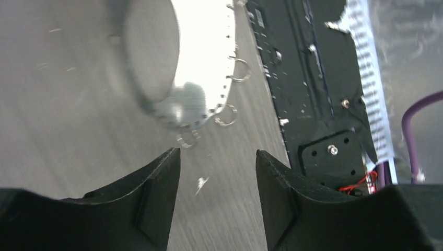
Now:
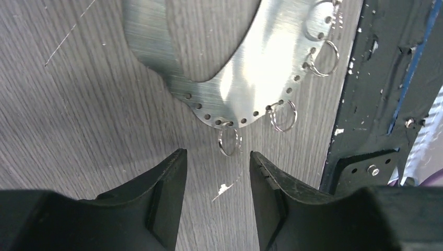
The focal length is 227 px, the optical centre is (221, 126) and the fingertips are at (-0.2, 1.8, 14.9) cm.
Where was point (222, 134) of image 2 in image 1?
[184, 135]
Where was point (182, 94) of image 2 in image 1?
[150, 111]
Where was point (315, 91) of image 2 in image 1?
[246, 93]
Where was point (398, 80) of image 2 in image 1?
[315, 73]
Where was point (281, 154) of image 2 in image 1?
[240, 147]
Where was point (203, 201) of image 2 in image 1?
[188, 194]
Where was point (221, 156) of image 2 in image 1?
[190, 153]
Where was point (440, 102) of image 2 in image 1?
[370, 82]
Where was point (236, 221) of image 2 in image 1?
[224, 215]
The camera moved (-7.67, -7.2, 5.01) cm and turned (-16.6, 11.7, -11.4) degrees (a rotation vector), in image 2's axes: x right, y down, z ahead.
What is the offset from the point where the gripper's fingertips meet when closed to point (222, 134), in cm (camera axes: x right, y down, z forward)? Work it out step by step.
Match in image 1: (184, 135)
Lens distortion: small
With the camera's turn undone = (184, 135) rotated by (16.6, -11.7, 11.4) degrees = (137, 53)
Shift in x = 137 - 222 = -85 px
Pixels from centre = 137 - 221 = -84 px
Depth = (focal length * move right - pixels from centre * move ahead) / shift = (227 * (-7.67) - (-84) * 5.01) / (-85) = (-1741.09 - (-420.84)) / (-85) = -1320.25 / (-85) = 15.5 cm
Right of the camera = (x - centre x) * depth / focal length = (222 - 221) * 15.5 / 227 = 0.1 cm
Down from the camera = (y - centre y) * depth / focal length = (134 - 126) * 15.5 / 227 = 0.5 cm
Offset = (right, down, depth) - fingertips = (0.1, 0.5, 15.5) - (-0.2, 1.8, 14.9) = (0.3, -1.3, 0.6) cm
Is that point where the fingertips would close? maybe
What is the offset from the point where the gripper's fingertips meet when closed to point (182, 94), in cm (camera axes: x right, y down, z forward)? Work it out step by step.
Match in image 1: (150, 111)
Lens distortion: small
With the camera's turn undone = (150, 111) rotated by (16.6, -11.7, 11.4) degrees = (99, 15)
Shift in x = 99 - 182 = -83 px
Pixels from centre = 99 - 221 = -122 px
Depth = (focal length * move right - pixels from centre * move ahead) / shift = (227 * (-7.67) - (-122) * 5.01) / (-83) = (-1741.09 - (-611.22)) / (-83) = -1129.87 / (-83) = 13.6 cm
Right of the camera = (x - centre x) * depth / focal length = (182 - 221) * 13.6 / 227 = -2.3 cm
Down from the camera = (y - centre y) * depth / focal length = (94 - 126) * 13.6 / 227 = -1.9 cm
Offset = (right, down, depth) - fingertips = (-2.3, -1.9, 13.6) - (-0.2, 1.8, 14.9) = (-2.1, -3.7, -1.3) cm
Is that point where the fingertips would close? no
